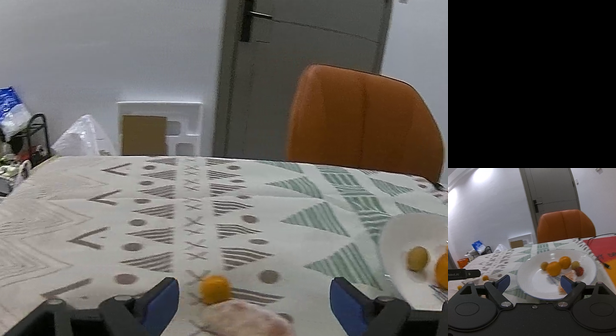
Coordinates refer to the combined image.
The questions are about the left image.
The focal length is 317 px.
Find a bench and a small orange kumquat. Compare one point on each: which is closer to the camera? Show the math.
Bench: pixel (89, 222), depth ≈ 31.7 cm
Small orange kumquat: pixel (215, 288), depth ≈ 24.0 cm
Comparison: 24.0 < 31.7
Answer: small orange kumquat
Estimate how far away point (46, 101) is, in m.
1.426
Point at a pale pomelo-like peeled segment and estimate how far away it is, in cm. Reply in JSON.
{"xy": [259, 327], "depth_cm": 21.7}
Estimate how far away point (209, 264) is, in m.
0.278
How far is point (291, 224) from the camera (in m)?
0.360
